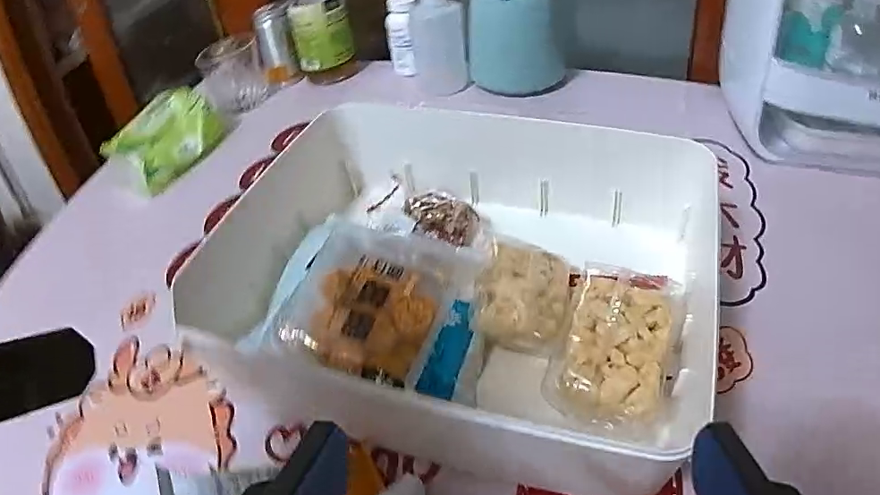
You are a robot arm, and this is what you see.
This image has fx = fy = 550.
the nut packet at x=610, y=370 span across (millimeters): 62
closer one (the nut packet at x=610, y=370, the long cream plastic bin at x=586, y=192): nut packet
